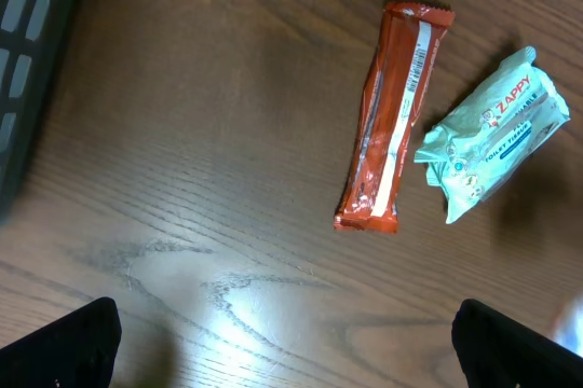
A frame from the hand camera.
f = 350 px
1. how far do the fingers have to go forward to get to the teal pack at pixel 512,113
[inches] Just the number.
7.2
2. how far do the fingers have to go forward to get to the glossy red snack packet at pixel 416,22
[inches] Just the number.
8.4
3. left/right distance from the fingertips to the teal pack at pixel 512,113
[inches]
right 6.5
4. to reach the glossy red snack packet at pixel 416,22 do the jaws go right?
yes
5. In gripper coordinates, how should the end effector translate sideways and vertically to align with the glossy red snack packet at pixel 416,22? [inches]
right 3.8, up 2.9
